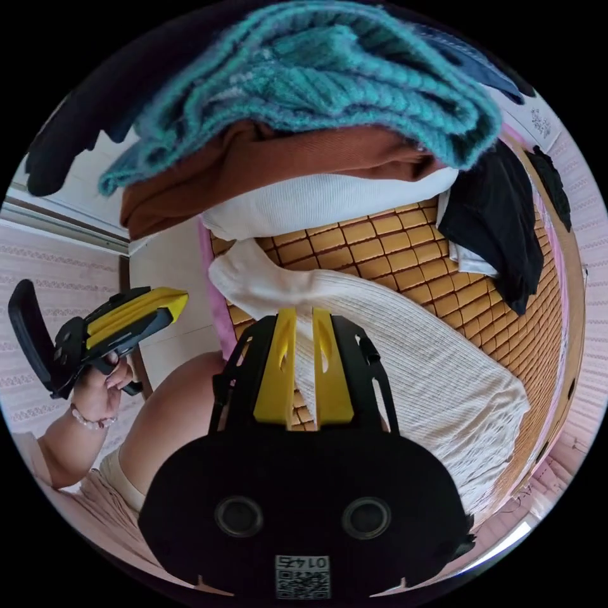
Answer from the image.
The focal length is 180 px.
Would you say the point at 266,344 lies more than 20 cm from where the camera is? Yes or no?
No.
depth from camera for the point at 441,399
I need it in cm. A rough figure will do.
17 cm.
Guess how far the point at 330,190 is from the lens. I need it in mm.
127 mm.
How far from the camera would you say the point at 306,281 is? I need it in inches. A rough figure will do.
7 in.
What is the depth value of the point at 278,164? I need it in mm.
71 mm.
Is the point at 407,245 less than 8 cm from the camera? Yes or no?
No.
